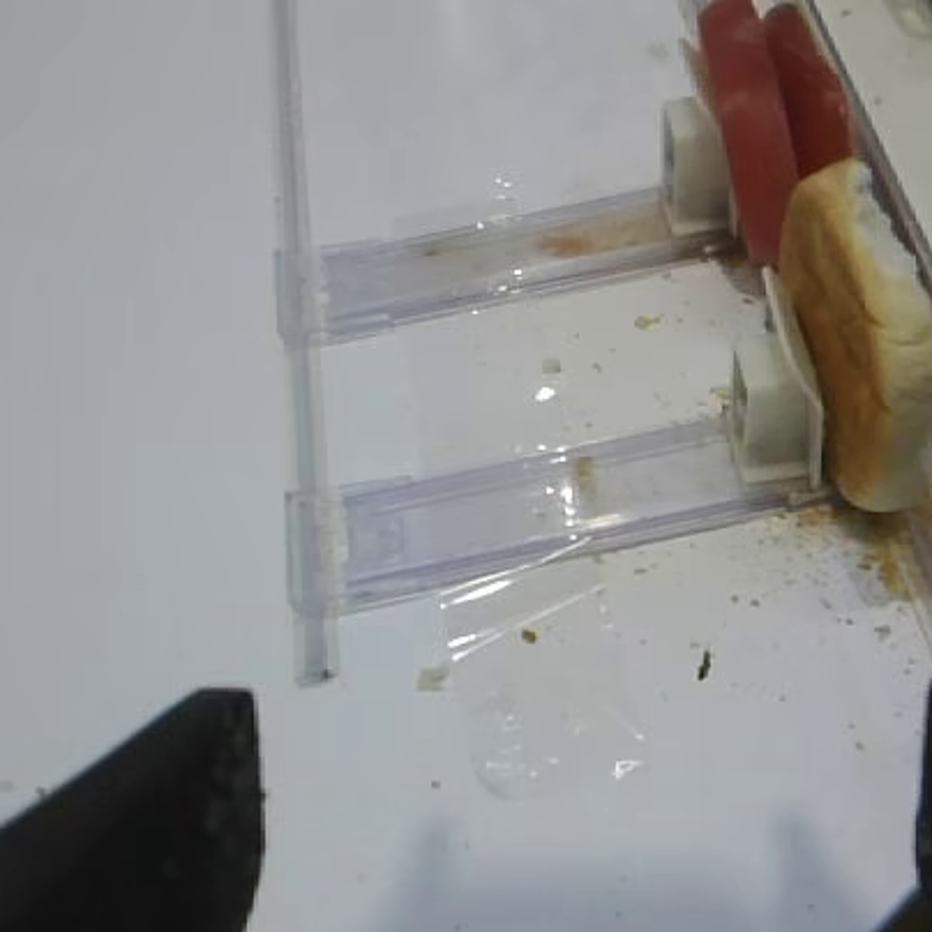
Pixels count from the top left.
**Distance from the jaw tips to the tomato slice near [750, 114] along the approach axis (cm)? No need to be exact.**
23 centimetres

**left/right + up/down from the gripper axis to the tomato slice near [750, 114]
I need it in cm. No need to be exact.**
5 centimetres to the right, 5 centimetres up

